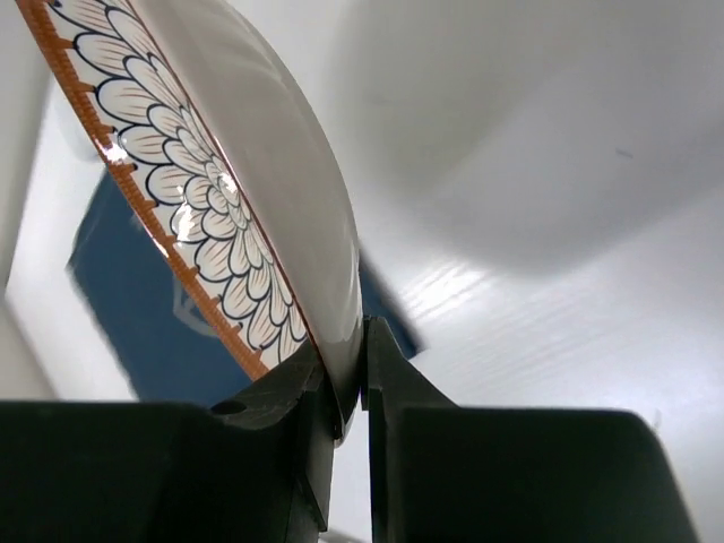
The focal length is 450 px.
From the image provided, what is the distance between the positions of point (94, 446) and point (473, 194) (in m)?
0.248

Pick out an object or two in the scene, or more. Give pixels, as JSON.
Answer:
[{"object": "plate", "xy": [227, 216]}]

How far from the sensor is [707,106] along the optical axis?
0.194 meters

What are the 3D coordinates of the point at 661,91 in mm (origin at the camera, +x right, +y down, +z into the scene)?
(133, -81, 202)

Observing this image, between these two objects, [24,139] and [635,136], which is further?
[24,139]

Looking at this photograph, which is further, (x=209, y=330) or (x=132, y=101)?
(x=209, y=330)

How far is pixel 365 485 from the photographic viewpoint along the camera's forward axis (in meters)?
0.388

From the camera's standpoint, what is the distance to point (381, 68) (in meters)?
0.279

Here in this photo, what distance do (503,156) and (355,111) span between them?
0.357 ft

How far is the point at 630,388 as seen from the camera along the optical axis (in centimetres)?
24.2

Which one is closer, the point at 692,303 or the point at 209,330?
the point at 692,303

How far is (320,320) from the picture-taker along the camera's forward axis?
10.4 centimetres

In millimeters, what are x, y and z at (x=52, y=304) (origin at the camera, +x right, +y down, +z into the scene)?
(-522, 60, 718)

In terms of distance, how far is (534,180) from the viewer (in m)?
0.240

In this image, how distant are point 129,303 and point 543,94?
0.530m

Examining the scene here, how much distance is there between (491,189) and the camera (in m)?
0.253

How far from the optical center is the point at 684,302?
0.713ft

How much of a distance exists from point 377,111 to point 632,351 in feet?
0.681
